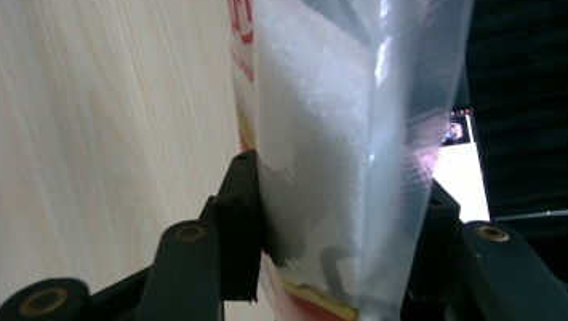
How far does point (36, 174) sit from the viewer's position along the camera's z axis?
17.6 centimetres

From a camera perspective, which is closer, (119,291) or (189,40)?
(119,291)

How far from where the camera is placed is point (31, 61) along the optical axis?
7.22 inches

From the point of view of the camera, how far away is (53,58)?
19.6 centimetres

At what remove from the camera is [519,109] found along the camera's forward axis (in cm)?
160.2

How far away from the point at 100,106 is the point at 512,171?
1.881 meters

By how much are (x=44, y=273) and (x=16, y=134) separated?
2.72 inches

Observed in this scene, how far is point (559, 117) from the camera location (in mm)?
1589

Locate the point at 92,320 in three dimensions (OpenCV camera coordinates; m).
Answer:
(-0.033, 0.028, 0.061)

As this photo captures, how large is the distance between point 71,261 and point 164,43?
0.198 m

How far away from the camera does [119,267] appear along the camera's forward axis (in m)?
0.217

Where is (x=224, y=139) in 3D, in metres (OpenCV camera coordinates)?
(-0.066, -0.023, 0.391)

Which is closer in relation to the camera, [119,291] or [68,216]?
[119,291]

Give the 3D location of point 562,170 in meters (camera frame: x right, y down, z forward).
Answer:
(1.289, 0.045, 1.572)

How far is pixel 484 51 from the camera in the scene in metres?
1.561

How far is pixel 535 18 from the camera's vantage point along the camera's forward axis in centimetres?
150.7

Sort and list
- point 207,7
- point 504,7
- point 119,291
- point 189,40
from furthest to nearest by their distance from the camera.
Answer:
1. point 504,7
2. point 207,7
3. point 189,40
4. point 119,291

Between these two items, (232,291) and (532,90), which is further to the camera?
(532,90)

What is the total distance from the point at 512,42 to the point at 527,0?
0.179m

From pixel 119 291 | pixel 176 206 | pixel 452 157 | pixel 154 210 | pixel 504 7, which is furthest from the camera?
pixel 504 7

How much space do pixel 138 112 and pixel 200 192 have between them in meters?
0.098

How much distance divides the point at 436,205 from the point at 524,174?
1913 mm

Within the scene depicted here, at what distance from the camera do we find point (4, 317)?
0.053m
